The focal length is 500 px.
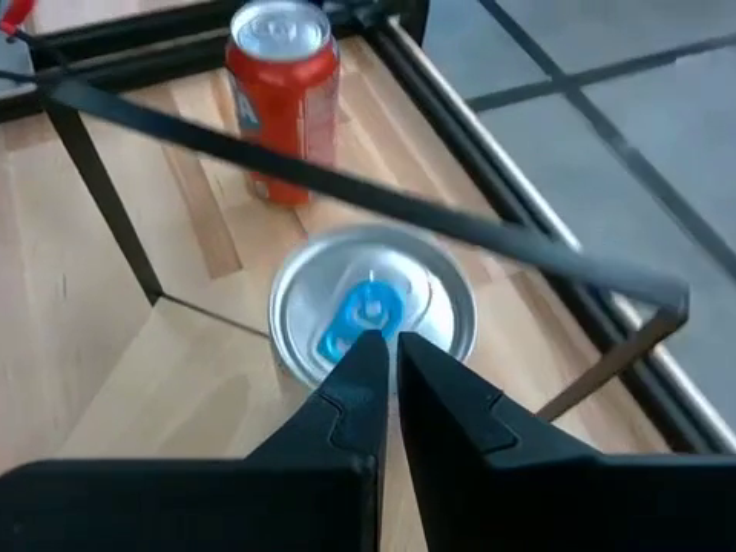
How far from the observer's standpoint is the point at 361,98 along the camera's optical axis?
42.9 centimetres

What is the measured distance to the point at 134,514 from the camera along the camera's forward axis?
0.035 meters

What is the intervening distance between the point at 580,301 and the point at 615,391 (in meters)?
0.059

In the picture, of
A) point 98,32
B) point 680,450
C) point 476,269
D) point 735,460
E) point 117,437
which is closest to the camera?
point 735,460

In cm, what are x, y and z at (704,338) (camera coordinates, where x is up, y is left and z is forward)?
(-15.9, -85.9, 130.3)

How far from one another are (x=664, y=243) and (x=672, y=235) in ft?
0.147

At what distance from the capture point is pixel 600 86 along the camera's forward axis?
71.19 inches

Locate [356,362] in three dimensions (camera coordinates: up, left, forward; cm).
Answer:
(-1.5, 0.2, 8.8)

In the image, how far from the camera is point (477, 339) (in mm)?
320

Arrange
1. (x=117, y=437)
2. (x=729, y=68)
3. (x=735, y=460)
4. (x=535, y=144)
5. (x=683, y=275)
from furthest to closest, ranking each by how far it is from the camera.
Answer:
1. (x=729, y=68)
2. (x=535, y=144)
3. (x=683, y=275)
4. (x=117, y=437)
5. (x=735, y=460)

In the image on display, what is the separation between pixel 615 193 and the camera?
1542mm

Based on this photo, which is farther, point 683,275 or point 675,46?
point 675,46

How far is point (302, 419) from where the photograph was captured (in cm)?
6.8

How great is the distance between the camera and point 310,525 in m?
0.036

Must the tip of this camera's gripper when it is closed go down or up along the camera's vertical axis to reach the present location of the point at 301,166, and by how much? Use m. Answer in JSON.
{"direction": "up", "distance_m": 0.050}

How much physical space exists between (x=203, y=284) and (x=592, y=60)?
199.3 cm

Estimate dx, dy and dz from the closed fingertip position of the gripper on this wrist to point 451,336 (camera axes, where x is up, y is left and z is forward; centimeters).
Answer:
(0.3, -1.3, 1.4)

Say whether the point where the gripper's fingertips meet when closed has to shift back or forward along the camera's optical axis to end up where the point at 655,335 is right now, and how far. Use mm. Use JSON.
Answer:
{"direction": "forward", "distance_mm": 33}

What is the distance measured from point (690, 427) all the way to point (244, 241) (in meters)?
0.295

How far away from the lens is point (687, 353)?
1.275m

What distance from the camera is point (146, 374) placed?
0.807 ft

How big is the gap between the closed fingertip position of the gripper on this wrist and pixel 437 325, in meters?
0.019

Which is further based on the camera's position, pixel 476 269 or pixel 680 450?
pixel 476 269

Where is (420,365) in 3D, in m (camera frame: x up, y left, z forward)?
(-0.015, -0.009, 0.087)

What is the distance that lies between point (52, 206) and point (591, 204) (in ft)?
4.833

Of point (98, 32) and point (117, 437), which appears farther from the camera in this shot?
point (98, 32)

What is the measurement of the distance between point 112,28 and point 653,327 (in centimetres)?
47.4
